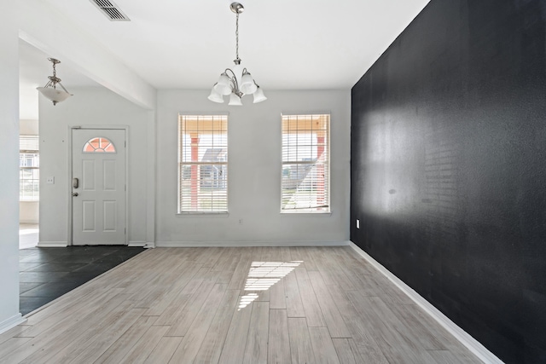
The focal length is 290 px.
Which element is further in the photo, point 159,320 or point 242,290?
point 242,290

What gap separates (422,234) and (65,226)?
567 cm

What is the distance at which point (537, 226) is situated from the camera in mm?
1562

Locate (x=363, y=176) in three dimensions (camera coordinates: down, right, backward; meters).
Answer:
(-0.09, 1.41, -4.53)

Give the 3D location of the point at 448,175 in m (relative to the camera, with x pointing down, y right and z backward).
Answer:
(-0.05, 1.41, -2.35)

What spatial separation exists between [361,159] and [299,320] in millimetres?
2896

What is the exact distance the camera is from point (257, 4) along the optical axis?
8.86 ft

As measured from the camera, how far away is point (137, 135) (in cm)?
528

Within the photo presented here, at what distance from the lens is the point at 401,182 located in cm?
320

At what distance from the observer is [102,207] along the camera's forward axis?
5.29m

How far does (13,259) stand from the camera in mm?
2346

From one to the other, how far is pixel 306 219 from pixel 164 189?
2.62 meters

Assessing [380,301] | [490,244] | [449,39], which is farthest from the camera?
[380,301]

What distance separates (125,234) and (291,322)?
4007 millimetres

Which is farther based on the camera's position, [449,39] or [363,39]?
[363,39]

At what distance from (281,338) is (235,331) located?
38cm

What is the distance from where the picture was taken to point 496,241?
6.08 feet

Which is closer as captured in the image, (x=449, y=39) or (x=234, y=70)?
(x=449, y=39)

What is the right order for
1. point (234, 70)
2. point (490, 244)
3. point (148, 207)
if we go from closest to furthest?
point (490, 244) → point (234, 70) → point (148, 207)

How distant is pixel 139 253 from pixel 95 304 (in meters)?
1.98

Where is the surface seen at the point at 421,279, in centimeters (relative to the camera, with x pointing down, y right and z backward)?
(93, 142, -280)

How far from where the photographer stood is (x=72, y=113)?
5227 mm

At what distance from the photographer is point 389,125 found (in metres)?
3.53
